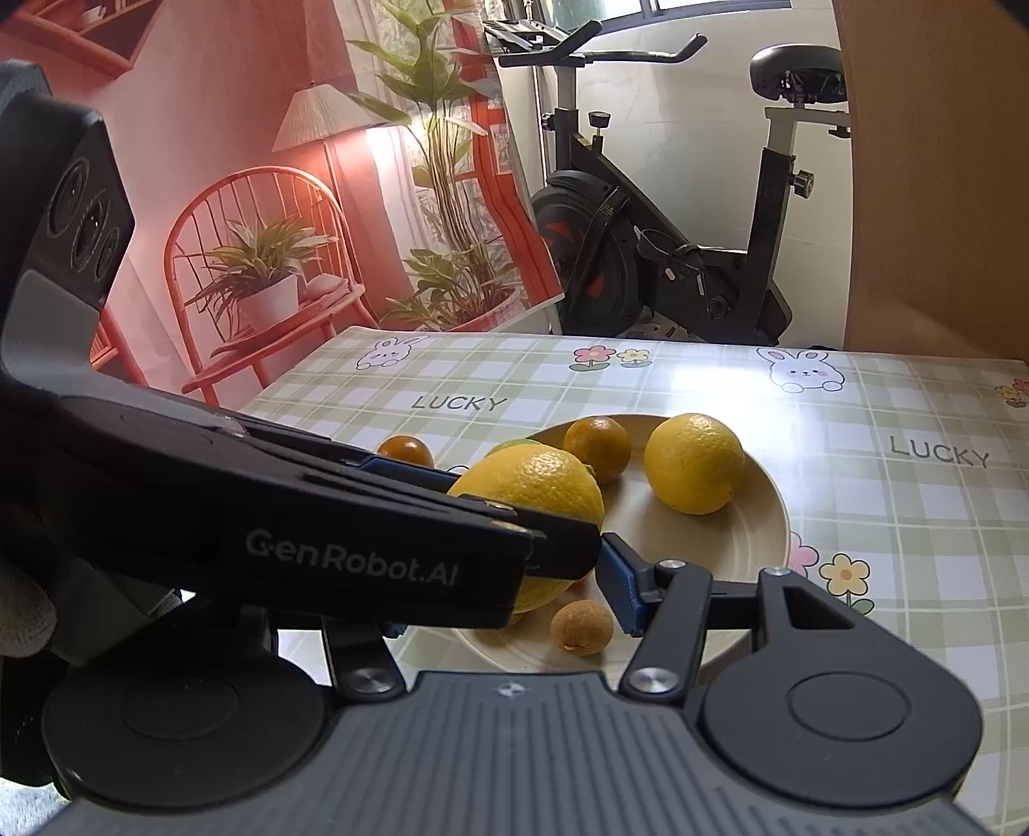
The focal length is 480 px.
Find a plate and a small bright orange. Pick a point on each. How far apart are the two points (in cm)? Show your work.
Plate: pixel (745, 538), depth: about 23.0 cm
Small bright orange: pixel (412, 448), depth: about 32.0 cm
Offset across the image: about 19.6 cm
Depth offset = 32.0 - 23.0 = 9.0 cm
Distance = sqrt(offset across the image^2 + depth offset^2) = sqrt(19.6^2 + 9.0^2) = 21.6 cm
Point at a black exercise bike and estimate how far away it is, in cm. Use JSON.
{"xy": [623, 259], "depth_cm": 110.3}
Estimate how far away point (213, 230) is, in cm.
72.3
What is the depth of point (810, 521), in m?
0.23
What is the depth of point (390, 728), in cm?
4.6
